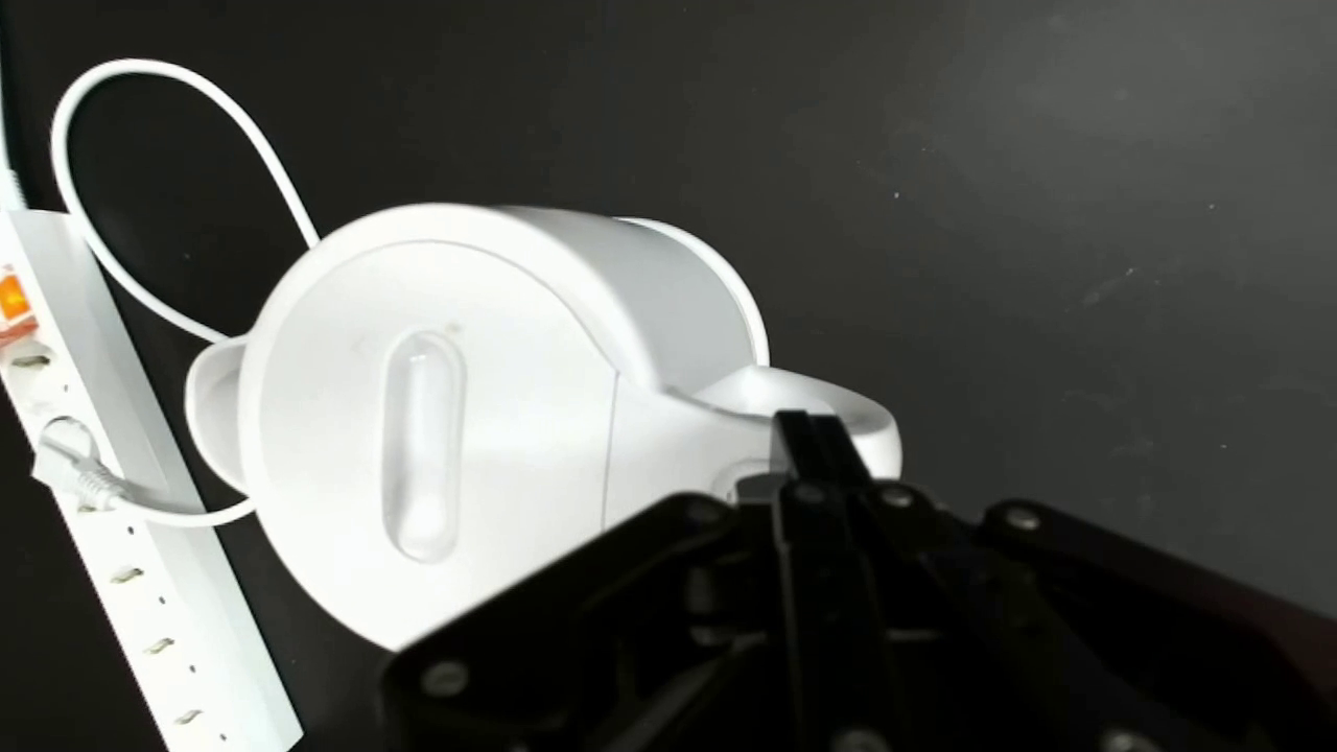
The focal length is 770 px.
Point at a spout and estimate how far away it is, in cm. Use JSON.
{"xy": [215, 417], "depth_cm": 21.6}
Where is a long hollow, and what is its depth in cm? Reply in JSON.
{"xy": [422, 461], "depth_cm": 19.6}
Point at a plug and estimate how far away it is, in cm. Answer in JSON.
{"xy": [68, 466], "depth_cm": 38.7}
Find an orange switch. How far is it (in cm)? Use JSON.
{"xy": [14, 298], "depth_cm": 40.0}
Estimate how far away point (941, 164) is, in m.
0.324
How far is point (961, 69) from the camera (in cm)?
31.8
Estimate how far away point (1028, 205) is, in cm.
31.9
